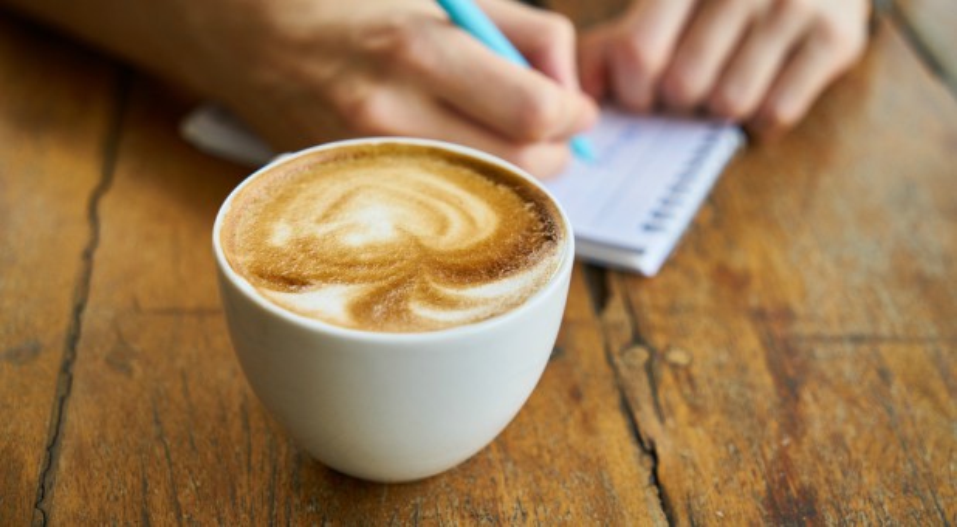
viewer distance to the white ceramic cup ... 403mm
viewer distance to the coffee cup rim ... 396mm
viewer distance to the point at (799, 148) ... 661mm
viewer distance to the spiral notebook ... 599mm
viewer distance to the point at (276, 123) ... 602mm
